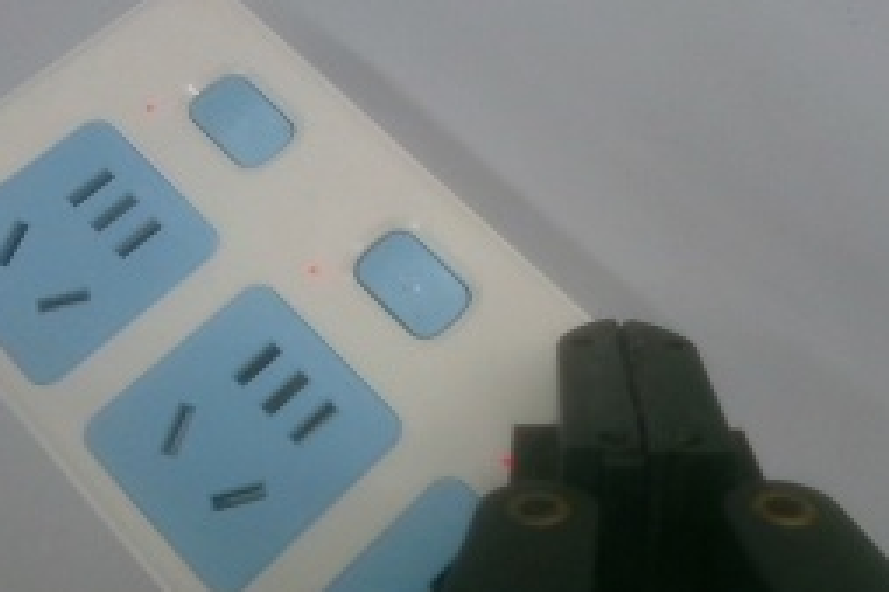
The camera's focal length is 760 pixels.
<question>Estimate the small blue switch at pixel x=246, y=124's real width, not how big it looks in the image. (in centimeters) A rough figure will do. Spell it out.</question>
<answer>one centimetre</answer>
<question>please estimate depth for the small blue switch at pixel x=246, y=124
(in centimeters) A rough figure will do. Spell it out.</question>
<answer>thirteen centimetres</answer>
